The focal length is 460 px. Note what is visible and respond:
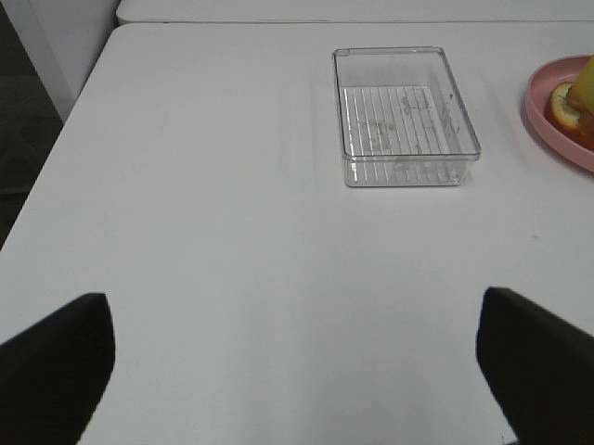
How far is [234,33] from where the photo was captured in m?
0.673

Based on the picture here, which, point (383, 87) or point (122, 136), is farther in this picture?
point (383, 87)

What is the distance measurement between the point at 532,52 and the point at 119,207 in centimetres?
57.3

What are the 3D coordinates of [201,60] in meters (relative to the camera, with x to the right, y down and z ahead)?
(-0.128, -0.193, 0.629)

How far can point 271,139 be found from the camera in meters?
0.526

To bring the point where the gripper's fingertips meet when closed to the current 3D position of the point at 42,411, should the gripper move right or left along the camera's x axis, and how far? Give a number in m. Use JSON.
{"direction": "left", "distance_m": 0.049}

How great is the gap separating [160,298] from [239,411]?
119 millimetres

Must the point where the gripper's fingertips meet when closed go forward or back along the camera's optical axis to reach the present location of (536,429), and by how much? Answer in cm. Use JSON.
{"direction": "back", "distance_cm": 2.4}

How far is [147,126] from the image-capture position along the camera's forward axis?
541mm

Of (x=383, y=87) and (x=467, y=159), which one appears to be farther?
(x=383, y=87)

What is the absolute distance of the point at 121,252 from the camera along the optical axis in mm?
425

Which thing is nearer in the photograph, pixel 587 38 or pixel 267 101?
pixel 267 101

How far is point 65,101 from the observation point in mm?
576

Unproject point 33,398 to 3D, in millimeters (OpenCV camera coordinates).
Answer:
(-49, 37, 86)

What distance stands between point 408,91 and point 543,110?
0.156m

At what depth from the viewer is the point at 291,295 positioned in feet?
1.295

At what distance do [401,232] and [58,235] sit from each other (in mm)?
327

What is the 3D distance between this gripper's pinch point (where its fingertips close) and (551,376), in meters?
0.059

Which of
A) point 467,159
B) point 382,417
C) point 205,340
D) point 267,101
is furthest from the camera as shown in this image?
point 267,101

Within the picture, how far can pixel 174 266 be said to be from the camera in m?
0.414

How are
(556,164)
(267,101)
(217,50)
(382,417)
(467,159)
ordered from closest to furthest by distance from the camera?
(382,417)
(467,159)
(556,164)
(267,101)
(217,50)

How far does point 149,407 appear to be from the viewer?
0.336 m

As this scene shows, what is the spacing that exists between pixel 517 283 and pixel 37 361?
0.399 meters

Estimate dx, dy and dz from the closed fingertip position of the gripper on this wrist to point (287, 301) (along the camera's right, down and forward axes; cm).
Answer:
(-0.7, 5.4, 27.0)

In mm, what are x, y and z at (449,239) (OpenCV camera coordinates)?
(145, 36, 433)

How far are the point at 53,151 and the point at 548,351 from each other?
53.6 cm

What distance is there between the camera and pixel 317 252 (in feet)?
1.389
